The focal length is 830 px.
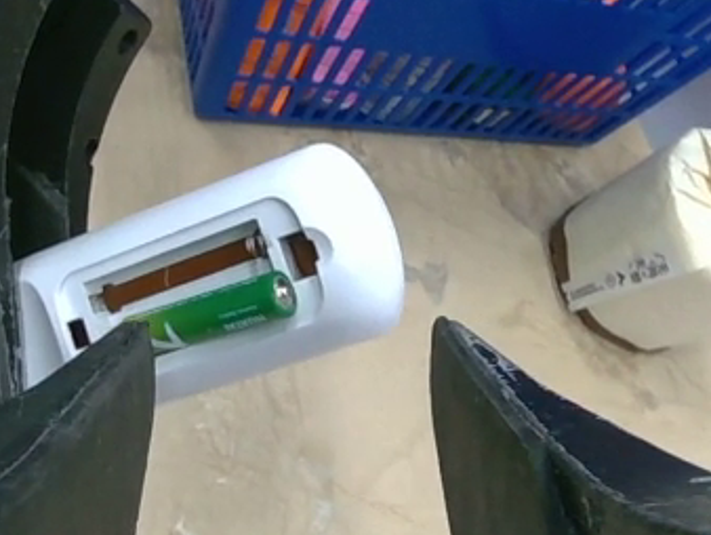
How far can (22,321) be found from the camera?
187 mm

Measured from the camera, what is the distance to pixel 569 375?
55.4 cm

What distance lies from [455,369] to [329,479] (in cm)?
34.3

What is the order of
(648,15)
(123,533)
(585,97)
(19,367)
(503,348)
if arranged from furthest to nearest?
(585,97), (503,348), (648,15), (19,367), (123,533)

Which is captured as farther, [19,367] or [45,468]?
[19,367]

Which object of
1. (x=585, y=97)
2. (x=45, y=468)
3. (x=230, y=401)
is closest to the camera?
(x=45, y=468)

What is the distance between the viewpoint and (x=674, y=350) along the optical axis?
0.604 metres

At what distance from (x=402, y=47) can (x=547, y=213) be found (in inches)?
7.70

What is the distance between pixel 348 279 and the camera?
0.579ft

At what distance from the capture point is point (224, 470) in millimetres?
433

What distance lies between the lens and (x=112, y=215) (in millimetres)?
471

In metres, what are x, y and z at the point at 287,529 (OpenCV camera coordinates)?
(-0.036, 0.136, 0.433)

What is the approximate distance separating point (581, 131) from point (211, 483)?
1.267 ft

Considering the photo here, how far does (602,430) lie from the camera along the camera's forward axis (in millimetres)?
96

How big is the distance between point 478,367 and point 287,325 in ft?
0.228

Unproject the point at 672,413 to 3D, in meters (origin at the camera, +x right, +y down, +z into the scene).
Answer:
(0.213, 0.098, 0.576)

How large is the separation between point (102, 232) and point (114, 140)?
0.323 meters

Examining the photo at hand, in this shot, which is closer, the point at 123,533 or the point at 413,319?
the point at 123,533

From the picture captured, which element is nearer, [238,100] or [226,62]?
[226,62]

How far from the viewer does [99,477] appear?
10.8 cm

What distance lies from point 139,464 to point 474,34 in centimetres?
40.1

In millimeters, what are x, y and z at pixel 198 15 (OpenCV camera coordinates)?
(-95, -153, 492)

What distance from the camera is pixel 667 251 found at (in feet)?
1.636
